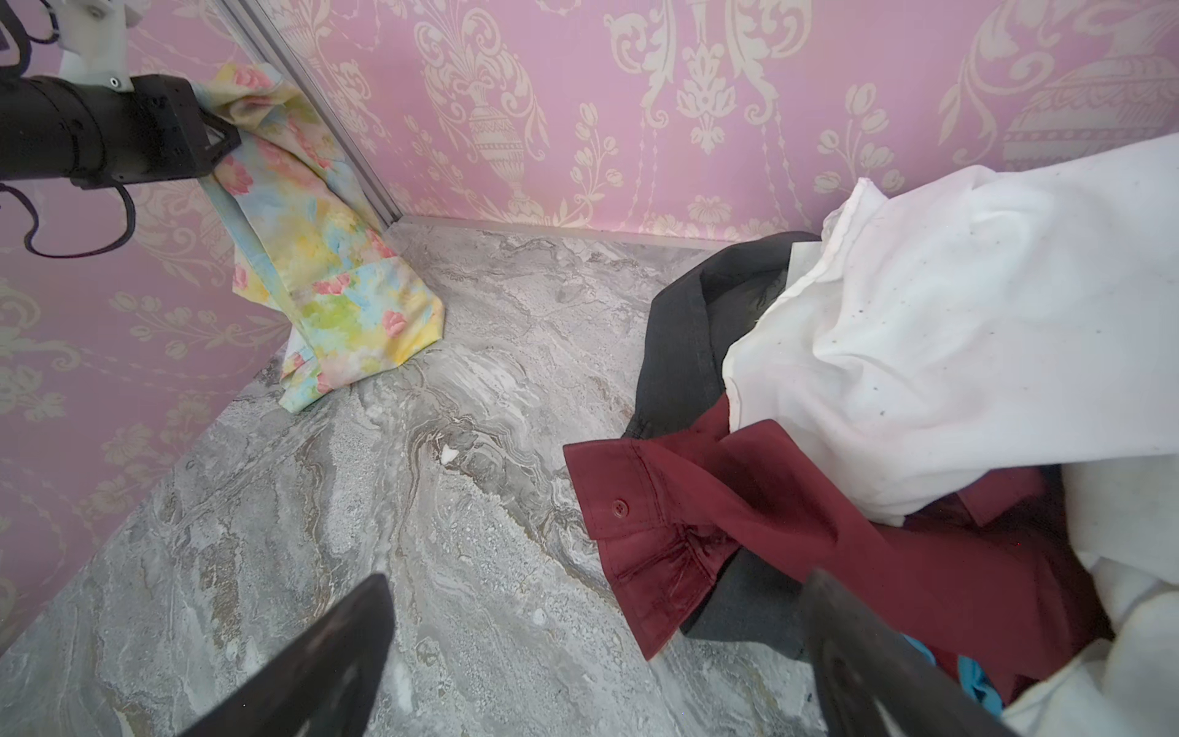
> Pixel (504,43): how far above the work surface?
211mm
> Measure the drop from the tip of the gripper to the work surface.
239mm
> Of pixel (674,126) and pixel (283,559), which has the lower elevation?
Pixel (283,559)
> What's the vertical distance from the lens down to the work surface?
340mm
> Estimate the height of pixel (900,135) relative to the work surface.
107mm
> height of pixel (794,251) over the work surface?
57mm
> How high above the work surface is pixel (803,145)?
101mm
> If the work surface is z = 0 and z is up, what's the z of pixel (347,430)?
0mm
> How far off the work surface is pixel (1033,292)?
139mm
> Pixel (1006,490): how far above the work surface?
95mm
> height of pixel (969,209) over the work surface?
162mm
